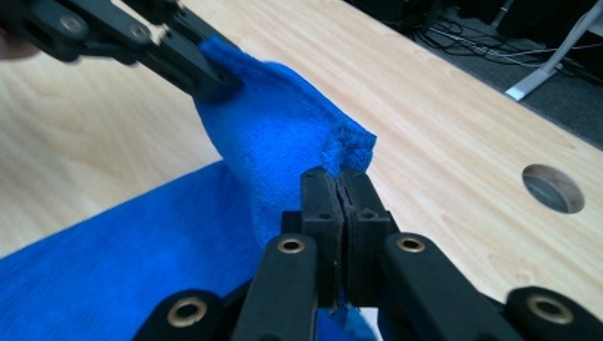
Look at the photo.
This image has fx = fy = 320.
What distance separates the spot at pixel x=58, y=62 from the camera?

Depth: 28.9cm.

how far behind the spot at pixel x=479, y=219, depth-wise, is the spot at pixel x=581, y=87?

Around 129.9cm deeper.

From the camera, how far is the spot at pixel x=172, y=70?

Close to 14.3cm.

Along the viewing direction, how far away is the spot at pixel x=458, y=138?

It's roughly 28.6cm from the lens.

